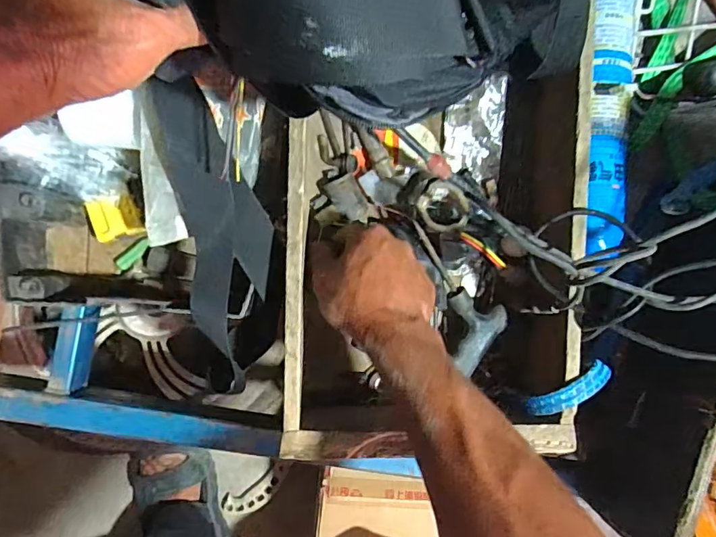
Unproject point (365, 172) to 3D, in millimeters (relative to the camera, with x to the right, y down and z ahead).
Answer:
(8, -87, 467)

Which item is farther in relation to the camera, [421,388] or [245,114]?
[245,114]

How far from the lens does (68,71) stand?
247 millimetres

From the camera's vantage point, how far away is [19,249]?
1.406 feet

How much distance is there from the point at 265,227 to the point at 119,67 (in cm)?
15.9

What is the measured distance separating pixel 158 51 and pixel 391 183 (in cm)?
23.4

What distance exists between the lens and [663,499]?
0.38 m

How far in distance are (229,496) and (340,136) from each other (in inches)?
25.94

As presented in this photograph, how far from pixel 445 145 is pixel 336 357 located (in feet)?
0.74

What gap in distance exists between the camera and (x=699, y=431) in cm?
36.6

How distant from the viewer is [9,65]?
0.23 meters

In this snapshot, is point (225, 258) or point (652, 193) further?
point (652, 193)

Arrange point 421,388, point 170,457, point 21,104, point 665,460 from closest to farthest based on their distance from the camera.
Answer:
point 21,104
point 421,388
point 665,460
point 170,457

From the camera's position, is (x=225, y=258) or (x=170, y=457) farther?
(x=170, y=457)

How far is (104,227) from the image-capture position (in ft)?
1.48

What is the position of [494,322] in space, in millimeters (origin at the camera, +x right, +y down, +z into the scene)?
(124, 50, 444)

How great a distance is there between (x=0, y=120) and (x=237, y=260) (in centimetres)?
17.5

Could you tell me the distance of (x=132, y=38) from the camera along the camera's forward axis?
25.7 centimetres

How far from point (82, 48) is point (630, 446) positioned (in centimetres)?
49.5

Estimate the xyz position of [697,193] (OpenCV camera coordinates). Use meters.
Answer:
(0.275, -0.060, 0.389)

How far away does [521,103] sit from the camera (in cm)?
46.1

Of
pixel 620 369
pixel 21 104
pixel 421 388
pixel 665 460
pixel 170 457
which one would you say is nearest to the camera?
pixel 21 104

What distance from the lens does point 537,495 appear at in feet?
0.80
